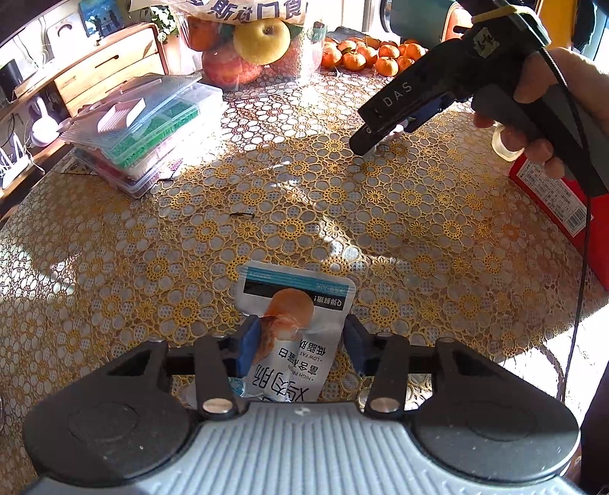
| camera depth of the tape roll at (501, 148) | 154 mm |
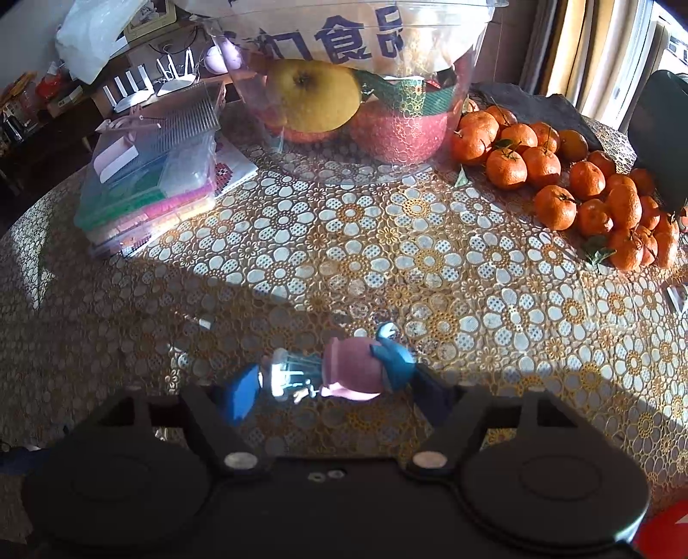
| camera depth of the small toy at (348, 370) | 134 mm |
